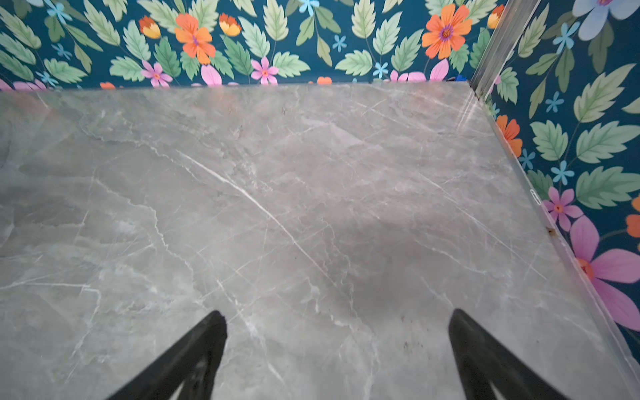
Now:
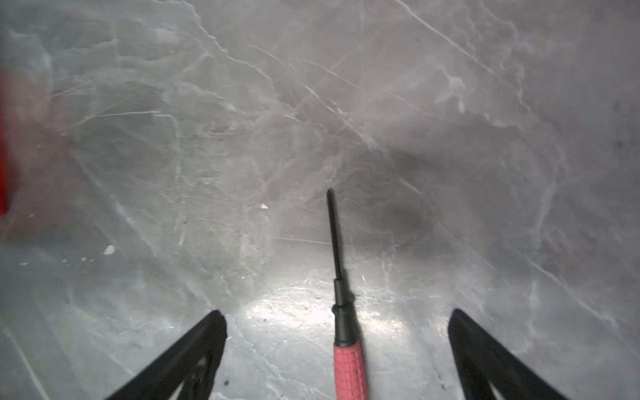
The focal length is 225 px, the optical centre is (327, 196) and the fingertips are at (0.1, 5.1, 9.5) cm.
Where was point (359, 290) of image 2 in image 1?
out of view
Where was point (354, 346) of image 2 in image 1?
out of view
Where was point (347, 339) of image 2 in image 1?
out of view
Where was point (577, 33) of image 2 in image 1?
[381, 267]
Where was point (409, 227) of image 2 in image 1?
out of view
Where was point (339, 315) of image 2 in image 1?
out of view
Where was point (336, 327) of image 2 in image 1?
out of view
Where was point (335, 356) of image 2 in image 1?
out of view
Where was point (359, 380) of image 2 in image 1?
out of view
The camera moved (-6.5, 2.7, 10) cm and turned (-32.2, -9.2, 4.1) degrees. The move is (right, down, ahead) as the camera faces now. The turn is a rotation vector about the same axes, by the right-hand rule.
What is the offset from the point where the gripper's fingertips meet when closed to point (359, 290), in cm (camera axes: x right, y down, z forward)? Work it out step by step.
Same point in image 1: out of view, so can't triangulate
Depth by eye ≈ 17.3 cm
Right of the camera ≈ 2.5 cm
Down from the camera ≈ 6.8 cm
Offset = (right, down, depth) − fingertips = (2.5, 6.8, 17.3) − (0.1, 5.1, 9.5) = (2.4, 1.7, 7.8) cm
Between the fingers? no
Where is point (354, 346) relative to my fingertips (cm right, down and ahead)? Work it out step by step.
Same point in image 1: out of view, so can't triangulate
Depth by eye ≈ 16.1 cm
Right of the camera ≈ 1.9 cm
Down from the camera ≈ 10.1 cm
Offset = (right, down, depth) − fingertips = (1.9, 10.1, 16.1) − (0.1, 5.1, 9.5) = (1.8, 5.0, 6.6) cm
Between the fingers? no
